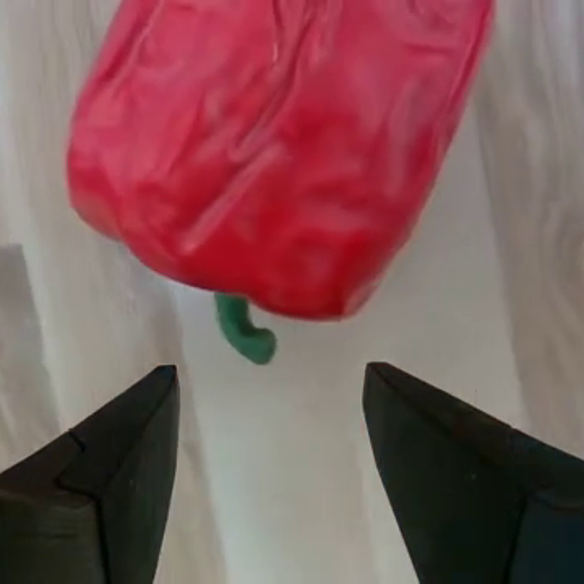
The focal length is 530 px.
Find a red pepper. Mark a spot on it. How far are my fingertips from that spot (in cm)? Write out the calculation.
Where the fingertips would meet: pixel (271, 390), depth ≈ 11.0 cm
Red pepper: pixel (270, 112), depth ≈ 8.1 cm
Ahead = object depth - fingertip depth = 8.1 - 11.0 = -2.9 cm
Right of the fingertips ≈ -0.3 cm
Down from the fingertips ≈ -4.8 cm
Total distance = sqrt(ahead^2 + right^2 + down^2) = sqrt((-2.9)^2 + (-0.3)^2 + (-4.8)^2) = 5.6 cm
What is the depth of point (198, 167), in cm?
8.4
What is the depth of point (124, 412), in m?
0.08
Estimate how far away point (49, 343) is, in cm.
16.3
